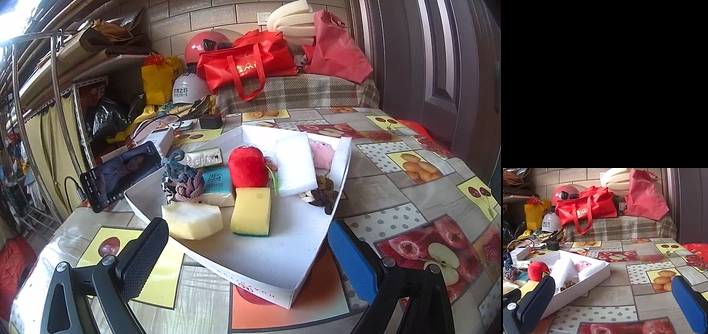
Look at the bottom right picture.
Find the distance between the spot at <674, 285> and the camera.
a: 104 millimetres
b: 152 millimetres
a: 104 millimetres
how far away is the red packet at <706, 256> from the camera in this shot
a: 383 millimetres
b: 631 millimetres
b: 631 millimetres
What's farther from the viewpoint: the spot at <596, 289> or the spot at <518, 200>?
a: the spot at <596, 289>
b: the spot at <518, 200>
b: the spot at <518, 200>
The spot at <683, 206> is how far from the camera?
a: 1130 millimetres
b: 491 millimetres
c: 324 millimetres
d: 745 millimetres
d: 745 millimetres
